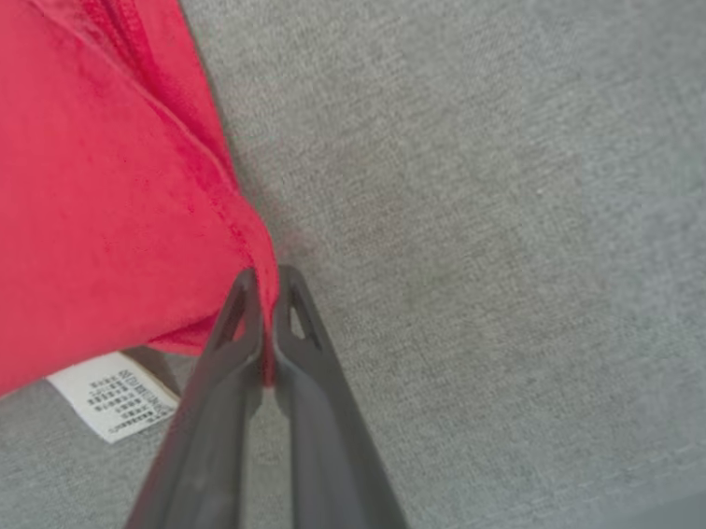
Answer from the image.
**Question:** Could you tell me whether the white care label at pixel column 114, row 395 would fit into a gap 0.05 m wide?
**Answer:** Yes

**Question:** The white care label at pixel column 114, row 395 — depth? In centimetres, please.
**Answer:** Around 12.7 cm

